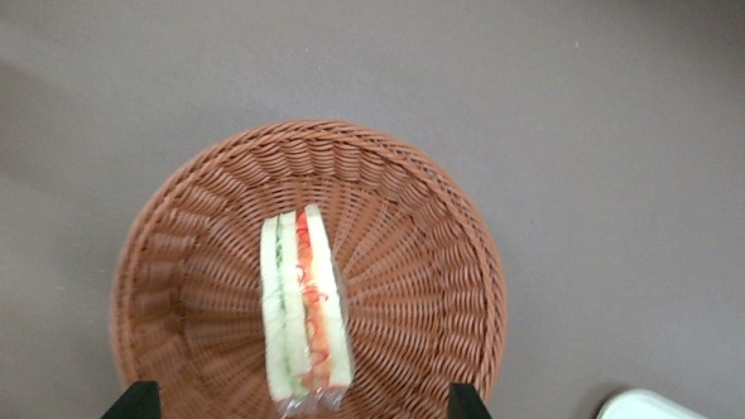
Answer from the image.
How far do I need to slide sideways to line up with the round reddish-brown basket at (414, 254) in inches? Right by 2.8 inches.
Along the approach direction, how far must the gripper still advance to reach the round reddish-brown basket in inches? Around 9.7 inches.
